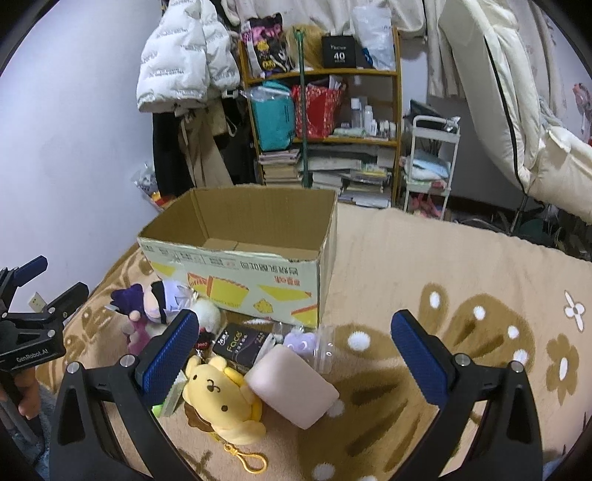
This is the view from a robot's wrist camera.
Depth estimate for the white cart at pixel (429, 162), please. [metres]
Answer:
It's about 0.799 m away.
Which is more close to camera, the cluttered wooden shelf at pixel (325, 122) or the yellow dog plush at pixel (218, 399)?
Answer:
I'd say the yellow dog plush.
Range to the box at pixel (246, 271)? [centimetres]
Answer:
Its depth is about 22.1 cm.
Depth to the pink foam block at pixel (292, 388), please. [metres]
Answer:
Maybe 0.168 m.
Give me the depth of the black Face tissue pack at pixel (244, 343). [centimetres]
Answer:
Roughly 23.3 cm.
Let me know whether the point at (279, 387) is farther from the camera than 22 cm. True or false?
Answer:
false
